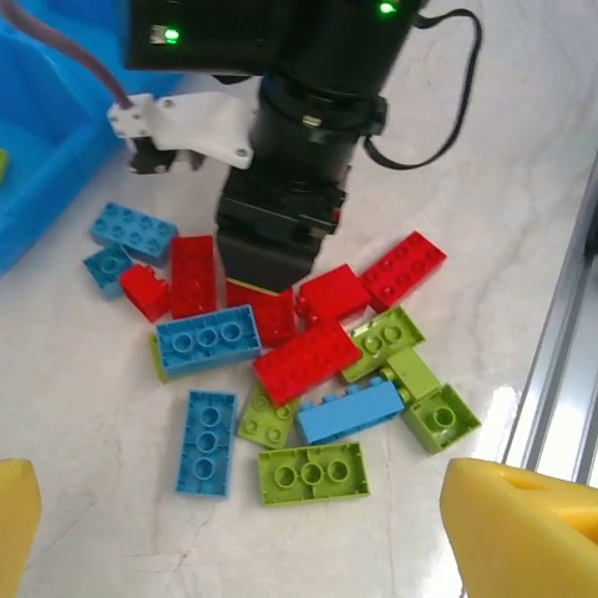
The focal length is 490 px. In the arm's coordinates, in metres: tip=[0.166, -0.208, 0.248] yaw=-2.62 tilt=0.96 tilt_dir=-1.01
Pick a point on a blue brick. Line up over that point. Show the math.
Blue brick: pixel (206, 457)
Going straight down, the gripper lands at: (257, 542)
Gap right in the image ≈ -0.030 m
Gap up in the image ≈ 0.046 m
Image right, in the arm's axes = (cos(yaw), sin(yaw)) = (cos(-2.62), sin(-2.62)) = (-0.867, -0.498)
Image up, in the arm's axes = (-sin(yaw), cos(yaw)) = (0.498, -0.867)
Move = gap right * image right + gap up * image up = -0.030 * (-0.867, -0.498) + 0.046 * (0.498, -0.867) = (0.049, -0.025) m
New position = tip + move = (0.166, -0.208) + (0.049, -0.025) = (0.215, -0.233) m
Length of the move = sqrt(0.049^2 + (-0.025)^2) = 0.055 m
Already lined up (within 0.02 m)? 0.055 >= 0.02, so no
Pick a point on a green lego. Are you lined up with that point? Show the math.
Green lego: pixel (327, 472)
Going straight down, the gripper lands at: (257, 542)
Gap right in the image ≈ 0.043 m
Gap up in the image ≈ 0.036 m
Image right, in the arm's axes = (cos(yaw), sin(yaw)) = (cos(-2.62), sin(-2.62)) = (-0.867, -0.498)
Image up, in the arm's axes = (-sin(yaw), cos(yaw)) = (0.498, -0.867)
Move = gap right * image right + gap up * image up = 0.043 * (-0.867, -0.498) + 0.036 * (0.498, -0.867) = (-0.019, -0.053) m
New position = tip + move = (0.166, -0.208) + (-0.019, -0.053) = (0.147, -0.261) m
Length of the move = sqrt((-0.019)^2 + (-0.053)^2) = 0.056 m
Lined up (within 0.02 m)? 0.056 >= 0.02, so no
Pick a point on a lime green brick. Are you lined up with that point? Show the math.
Lime green brick: pixel (440, 417)
Going straight down, the gripper lands at: (257, 542)
Gap right in the image ≈ 0.119 m
Gap up in the image ≈ 0.070 m
Image right, in the arm's axes = (cos(yaw), sin(yaw)) = (cos(-2.62), sin(-2.62)) = (-0.867, -0.498)
Image up, in the arm's axes = (-sin(yaw), cos(yaw)) = (0.498, -0.867)
Move = gap right * image right + gap up * image up = 0.119 * (-0.867, -0.498) + 0.070 * (0.498, -0.867) = (-0.068, -0.120) m
New position = tip + move = (0.166, -0.208) + (-0.068, -0.120) = (0.098, -0.328) m
Length of the move = sqrt((-0.068)^2 + (-0.120)^2) = 0.138 m
Lined up (within 0.02 m)? 0.138 >= 0.02, so no
